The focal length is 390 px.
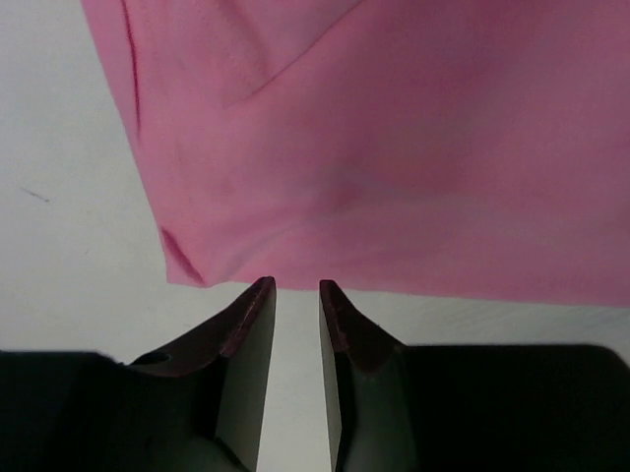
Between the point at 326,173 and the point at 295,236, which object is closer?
the point at 326,173

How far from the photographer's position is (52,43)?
0.545ft

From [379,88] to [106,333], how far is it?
25.4cm

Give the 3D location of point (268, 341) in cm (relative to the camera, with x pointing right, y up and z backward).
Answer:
(-1.6, -3.6, -14.0)

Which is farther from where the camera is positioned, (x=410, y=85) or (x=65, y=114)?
(x=65, y=114)

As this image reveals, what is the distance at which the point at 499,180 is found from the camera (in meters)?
0.152

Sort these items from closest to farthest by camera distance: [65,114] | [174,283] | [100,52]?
[100,52] < [65,114] < [174,283]

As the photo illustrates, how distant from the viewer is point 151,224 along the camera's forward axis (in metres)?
0.210

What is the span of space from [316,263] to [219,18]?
0.379ft

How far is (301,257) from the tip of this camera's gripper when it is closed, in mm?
49

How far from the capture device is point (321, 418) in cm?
27.2

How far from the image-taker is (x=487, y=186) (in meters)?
0.155

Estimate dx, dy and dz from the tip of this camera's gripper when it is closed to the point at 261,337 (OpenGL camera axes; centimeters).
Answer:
(-1.0, -1.3, 3.0)

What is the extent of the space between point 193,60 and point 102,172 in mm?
83

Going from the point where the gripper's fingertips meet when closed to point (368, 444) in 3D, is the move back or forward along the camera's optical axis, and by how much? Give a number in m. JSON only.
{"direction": "back", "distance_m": 0.094}

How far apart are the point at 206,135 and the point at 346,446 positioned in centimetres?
14.4

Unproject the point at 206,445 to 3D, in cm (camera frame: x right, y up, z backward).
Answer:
(-1.8, -3.5, -6.6)

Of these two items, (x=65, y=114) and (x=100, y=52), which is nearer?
(x=100, y=52)

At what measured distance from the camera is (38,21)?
0.162 m

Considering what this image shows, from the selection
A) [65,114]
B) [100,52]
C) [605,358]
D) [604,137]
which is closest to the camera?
[605,358]

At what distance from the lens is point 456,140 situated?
148 millimetres

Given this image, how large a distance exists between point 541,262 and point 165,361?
161 mm

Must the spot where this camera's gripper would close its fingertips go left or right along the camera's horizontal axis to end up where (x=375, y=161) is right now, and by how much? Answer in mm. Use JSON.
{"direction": "right", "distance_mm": 32}

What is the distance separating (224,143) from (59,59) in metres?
0.083

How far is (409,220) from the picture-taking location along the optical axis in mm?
172

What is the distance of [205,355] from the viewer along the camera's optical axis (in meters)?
0.075

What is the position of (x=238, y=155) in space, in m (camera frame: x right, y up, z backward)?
(-0.033, 0.039, -0.174)
